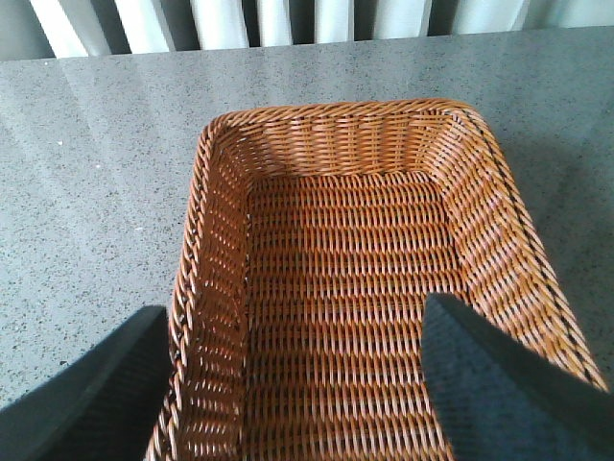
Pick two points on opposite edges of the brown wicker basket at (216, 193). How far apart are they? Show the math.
Physical size ≈ 24.6 cm
Opposite edges: (176, 279), (556, 279)
Size in pixels = 556 - 176 = 380 px
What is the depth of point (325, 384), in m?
0.322
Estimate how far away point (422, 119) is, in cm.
42.1
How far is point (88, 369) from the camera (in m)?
0.082
